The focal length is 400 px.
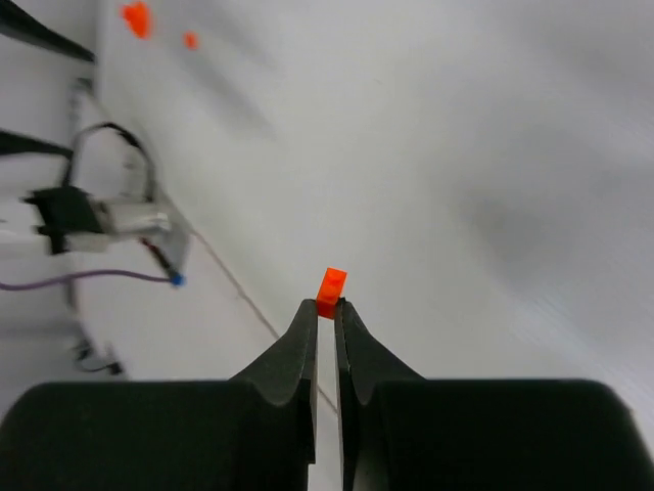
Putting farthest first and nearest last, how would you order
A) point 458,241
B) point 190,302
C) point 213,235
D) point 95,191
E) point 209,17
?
point 95,191
point 190,302
point 213,235
point 209,17
point 458,241

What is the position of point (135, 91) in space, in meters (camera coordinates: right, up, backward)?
(-0.305, 0.243, -0.610)

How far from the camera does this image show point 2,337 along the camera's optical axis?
107.1 cm

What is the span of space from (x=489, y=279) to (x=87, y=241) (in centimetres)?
50.3

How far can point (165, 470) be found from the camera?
1.16 inches

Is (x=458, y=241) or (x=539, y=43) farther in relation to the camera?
(x=458, y=241)

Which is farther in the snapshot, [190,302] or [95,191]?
[95,191]

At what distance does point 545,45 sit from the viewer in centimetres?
25.1

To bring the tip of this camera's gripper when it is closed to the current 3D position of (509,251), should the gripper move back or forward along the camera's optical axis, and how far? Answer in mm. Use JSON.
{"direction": "forward", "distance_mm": 145}

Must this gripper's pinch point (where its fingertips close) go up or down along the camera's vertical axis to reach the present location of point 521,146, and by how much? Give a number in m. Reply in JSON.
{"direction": "up", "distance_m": 0.092}

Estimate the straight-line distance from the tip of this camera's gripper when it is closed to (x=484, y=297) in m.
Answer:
0.20

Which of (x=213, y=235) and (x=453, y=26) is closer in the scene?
(x=453, y=26)

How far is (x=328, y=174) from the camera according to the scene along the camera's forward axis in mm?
390

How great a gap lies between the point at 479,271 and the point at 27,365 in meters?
1.42

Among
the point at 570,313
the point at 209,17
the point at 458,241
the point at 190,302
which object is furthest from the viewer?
the point at 190,302

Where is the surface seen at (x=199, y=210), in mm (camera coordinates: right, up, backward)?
(-187, 56, -558)

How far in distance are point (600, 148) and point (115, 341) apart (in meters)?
0.98

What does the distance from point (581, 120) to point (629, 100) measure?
25 mm

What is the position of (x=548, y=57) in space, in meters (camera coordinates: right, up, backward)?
(0.135, 0.122, -0.251)

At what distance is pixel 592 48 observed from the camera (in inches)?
9.29

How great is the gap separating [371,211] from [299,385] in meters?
0.30

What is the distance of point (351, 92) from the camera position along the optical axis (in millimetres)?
354

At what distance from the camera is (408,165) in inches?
13.09

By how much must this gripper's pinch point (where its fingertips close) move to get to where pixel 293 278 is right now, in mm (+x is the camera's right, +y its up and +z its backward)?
(-43, -10, -309)

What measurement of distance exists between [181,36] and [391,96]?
329 mm

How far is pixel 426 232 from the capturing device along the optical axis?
13.18 inches

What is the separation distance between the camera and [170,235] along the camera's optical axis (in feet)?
2.01
